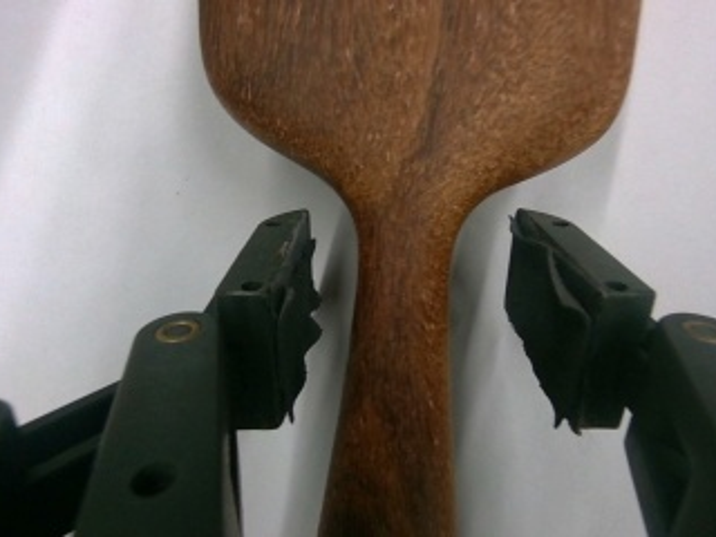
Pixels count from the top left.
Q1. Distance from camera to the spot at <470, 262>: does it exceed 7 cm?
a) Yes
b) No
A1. a

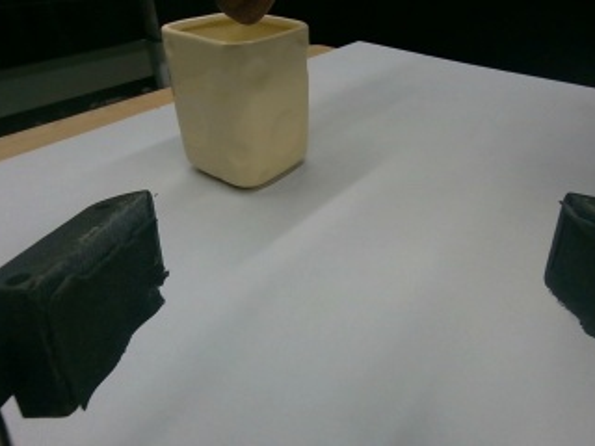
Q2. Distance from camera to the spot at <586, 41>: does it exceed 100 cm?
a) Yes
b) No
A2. b

